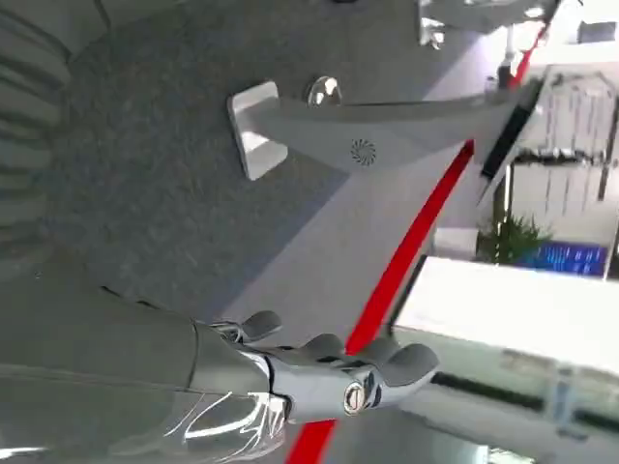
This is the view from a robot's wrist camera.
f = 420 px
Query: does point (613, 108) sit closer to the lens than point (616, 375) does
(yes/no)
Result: No.
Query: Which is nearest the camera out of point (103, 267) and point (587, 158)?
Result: point (103, 267)
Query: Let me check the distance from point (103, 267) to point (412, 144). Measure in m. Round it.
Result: 1.0
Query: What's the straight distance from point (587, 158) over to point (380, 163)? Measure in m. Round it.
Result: 6.0
